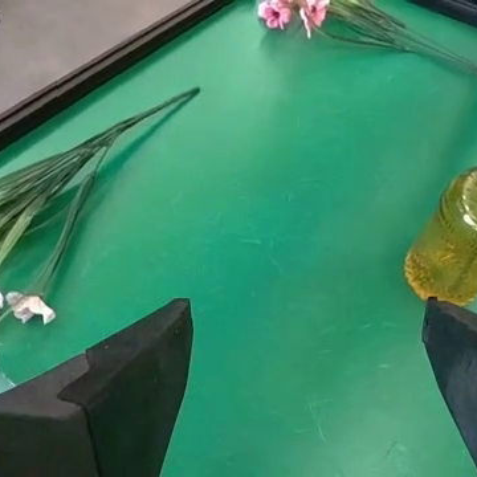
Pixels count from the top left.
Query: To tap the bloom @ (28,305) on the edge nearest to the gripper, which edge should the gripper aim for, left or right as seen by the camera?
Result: Right
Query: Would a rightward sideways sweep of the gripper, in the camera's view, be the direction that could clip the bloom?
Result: No
